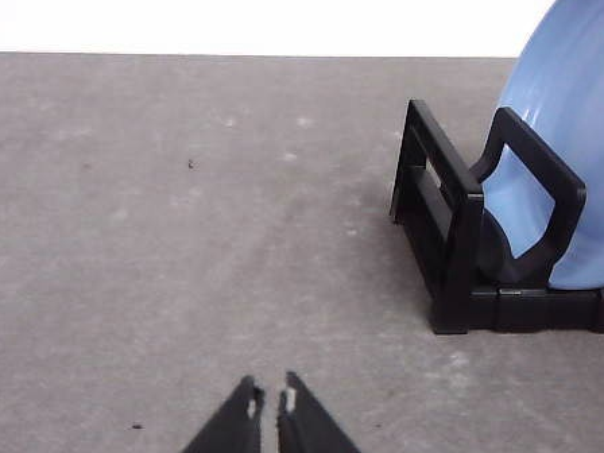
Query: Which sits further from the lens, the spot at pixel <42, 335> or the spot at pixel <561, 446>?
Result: spot at pixel <42, 335>
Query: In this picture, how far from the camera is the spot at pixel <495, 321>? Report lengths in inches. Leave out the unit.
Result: 12.3
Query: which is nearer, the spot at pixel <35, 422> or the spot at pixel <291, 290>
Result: spot at pixel <35, 422>
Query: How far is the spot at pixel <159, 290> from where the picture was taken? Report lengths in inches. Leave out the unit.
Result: 12.9
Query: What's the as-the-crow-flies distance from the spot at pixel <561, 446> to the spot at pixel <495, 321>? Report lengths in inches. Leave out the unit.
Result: 2.8
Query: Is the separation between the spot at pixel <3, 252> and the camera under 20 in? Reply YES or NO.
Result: YES.
